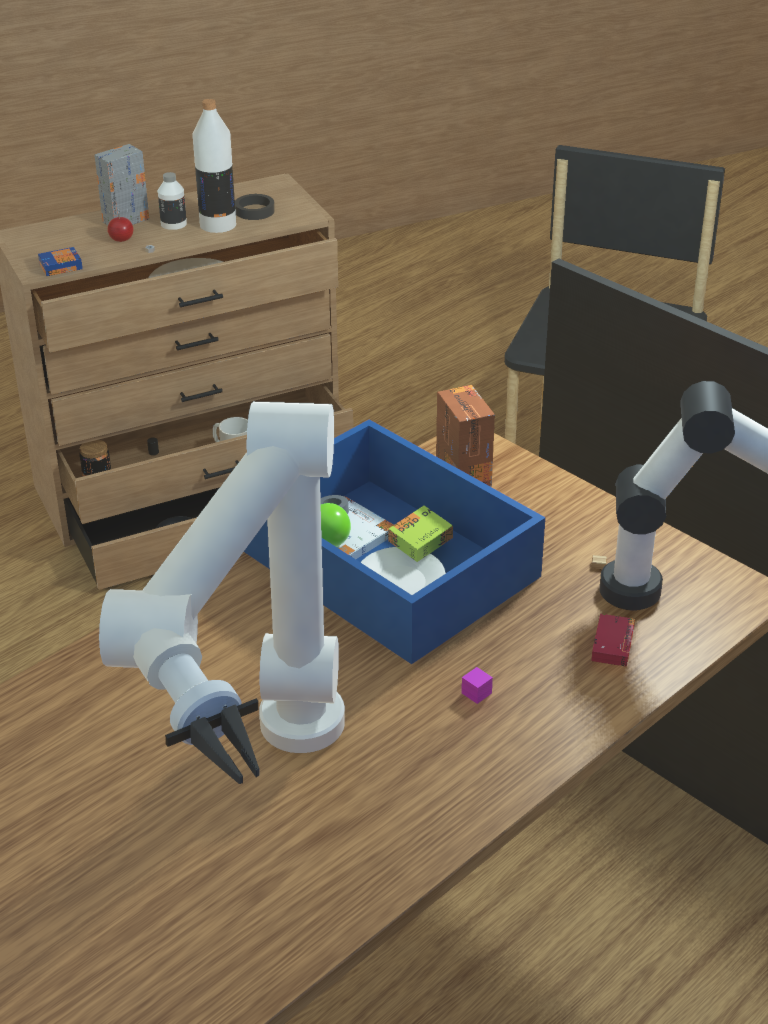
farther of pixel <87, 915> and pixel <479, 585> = Pixel <479, 585>.
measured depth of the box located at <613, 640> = 2.38 m.
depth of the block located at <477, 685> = 2.29 m.
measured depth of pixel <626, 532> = 2.41 m.
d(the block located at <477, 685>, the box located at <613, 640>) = 0.24 m.
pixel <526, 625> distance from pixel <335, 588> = 0.30 m.
